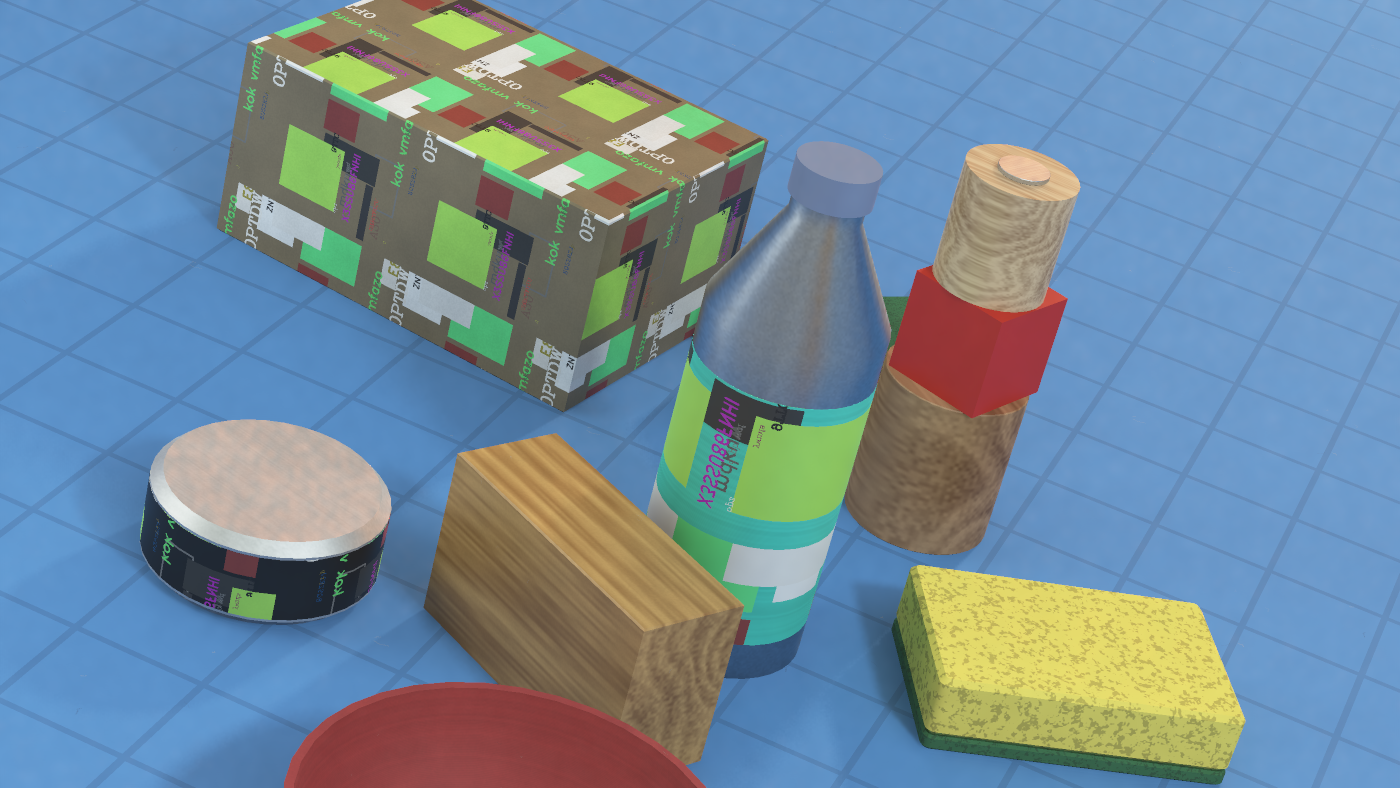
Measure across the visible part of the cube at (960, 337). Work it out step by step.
True size ≈ 5.9 cm
Endpoints: (902, 320), (1046, 363)
Size in the image = √((1046 − 902)² + (363 − 320)²) = 150 px
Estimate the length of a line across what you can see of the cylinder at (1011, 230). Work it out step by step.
True size ≈ 4.4 cm
Endpoints: (949, 210), (1060, 246)
Size in the image = √((1060 − 949)² + (246 − 210)²) = 117 px
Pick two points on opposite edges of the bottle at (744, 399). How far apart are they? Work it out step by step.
True size ≈ 6.5 cm
Endpoints: (681, 381), (862, 433)
Size in the image = √((862 − 681)² + (433 − 381)²) = 188 px
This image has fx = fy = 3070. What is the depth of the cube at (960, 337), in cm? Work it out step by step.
Distance from the camera = focal length × true size / size in the image = 3070 × 5.9 / 150 = 120.8 cm
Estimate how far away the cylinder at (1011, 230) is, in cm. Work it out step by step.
Distance from the camera = focal length × true size / size in the image = 3070 × 4.4 / 117 = 115.5 cm
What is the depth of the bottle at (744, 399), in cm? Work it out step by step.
Distance from the camera = focal length × true size / size in the image = 3070 × 6.5 / 188 = 106.1 cm
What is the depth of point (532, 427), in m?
1.214
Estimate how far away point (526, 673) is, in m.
1.046
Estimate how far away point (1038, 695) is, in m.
1.079
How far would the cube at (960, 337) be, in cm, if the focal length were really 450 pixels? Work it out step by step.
Distance from the camera = focal length × true size / size in the image = 450 × 5.9 / 150 = 17.7 cm
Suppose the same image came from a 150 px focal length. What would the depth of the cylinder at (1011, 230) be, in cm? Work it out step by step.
Distance from the camera = focal length × true size / size in the image = 150 × 4.4 / 117 = 5.6 cm
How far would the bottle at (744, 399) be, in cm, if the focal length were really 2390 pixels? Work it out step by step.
Distance from the camera = focal length × true size / size in the image = 2390 × 6.5 / 188 = 82.6 cm
